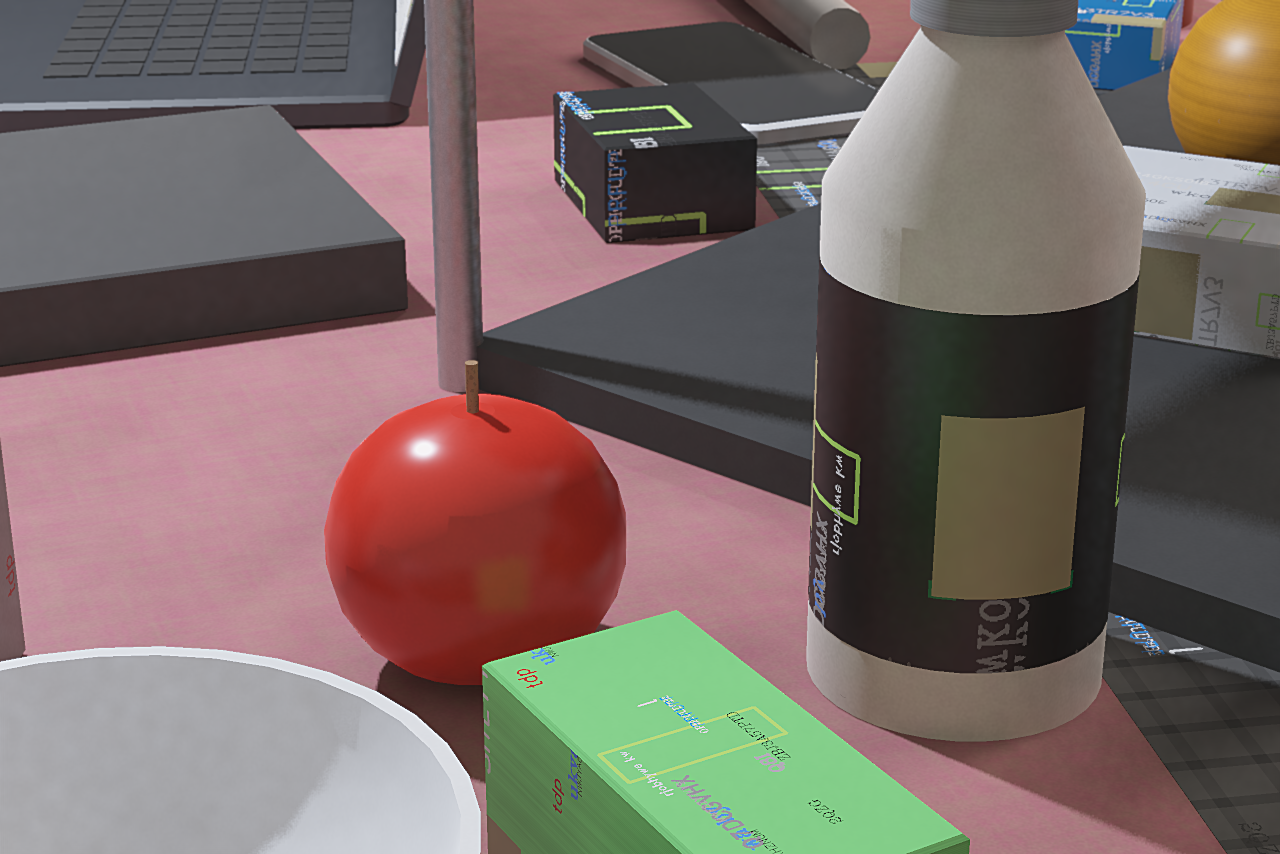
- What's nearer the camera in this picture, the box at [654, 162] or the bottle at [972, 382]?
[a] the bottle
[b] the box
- [a] the bottle
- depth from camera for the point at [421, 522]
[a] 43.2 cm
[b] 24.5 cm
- [a] 43.2 cm
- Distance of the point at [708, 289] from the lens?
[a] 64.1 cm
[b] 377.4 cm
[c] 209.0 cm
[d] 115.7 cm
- [a] 64.1 cm
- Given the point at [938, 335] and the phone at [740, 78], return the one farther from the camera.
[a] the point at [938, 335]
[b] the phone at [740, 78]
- [b] the phone at [740, 78]
